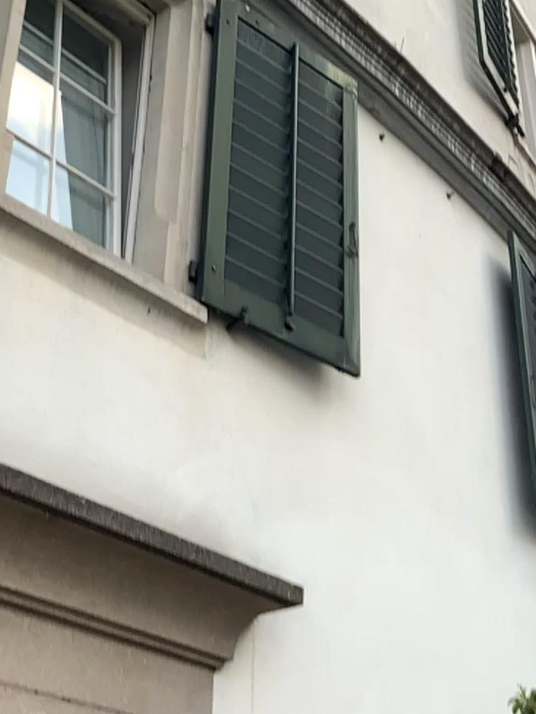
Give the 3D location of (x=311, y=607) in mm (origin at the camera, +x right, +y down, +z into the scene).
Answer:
(139, 782, 3998)

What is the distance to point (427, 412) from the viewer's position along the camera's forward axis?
4976 millimetres

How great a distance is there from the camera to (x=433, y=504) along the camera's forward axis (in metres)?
4.80

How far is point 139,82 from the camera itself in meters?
4.30

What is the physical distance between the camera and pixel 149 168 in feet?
13.6

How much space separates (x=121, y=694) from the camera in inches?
127

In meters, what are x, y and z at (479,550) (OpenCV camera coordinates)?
(0.84, 0.76, 5.03)

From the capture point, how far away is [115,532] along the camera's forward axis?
125 inches

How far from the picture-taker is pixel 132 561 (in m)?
3.27

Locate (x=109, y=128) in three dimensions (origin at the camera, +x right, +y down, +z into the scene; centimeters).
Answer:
(-54, -77, 415)

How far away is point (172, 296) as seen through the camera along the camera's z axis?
3.86 metres

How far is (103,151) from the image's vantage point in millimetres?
4100
